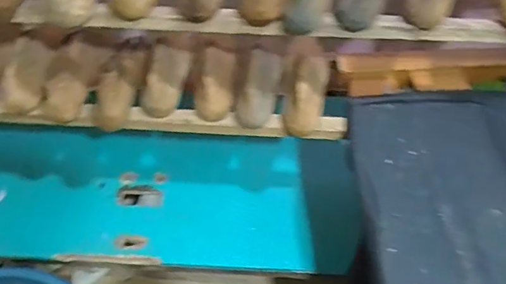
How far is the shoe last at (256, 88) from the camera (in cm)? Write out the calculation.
Edges: (271, 52), (247, 128)
Actual size ≈ 13.1 cm
Size in pixels = √((271 − 247)² + (128 − 52)²) = 80 px
Focal length ≈ 490 px
Depth = focal length × actual size / size in pixels = 490 × 13.1 / 80 = 80.2 cm
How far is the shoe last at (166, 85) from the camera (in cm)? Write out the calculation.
Edges: (174, 48), (156, 117)
Actual size ≈ 11.9 cm
Size in pixels = √((174 − 156)² + (117 − 48)²) = 71 px
Depth = focal length × actual size / size in pixels = 490 × 11.9 / 71 = 82.1 cm
